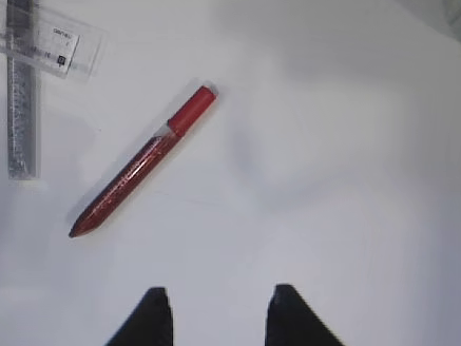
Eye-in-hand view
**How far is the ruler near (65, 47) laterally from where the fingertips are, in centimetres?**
left by 9.2 centimetres

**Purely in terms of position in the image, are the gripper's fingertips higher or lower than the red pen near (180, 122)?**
lower

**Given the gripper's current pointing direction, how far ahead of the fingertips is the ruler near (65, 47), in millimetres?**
approx. 247 millimetres

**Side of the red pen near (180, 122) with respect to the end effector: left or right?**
left

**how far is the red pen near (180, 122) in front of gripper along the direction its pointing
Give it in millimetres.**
approx. 207 millimetres

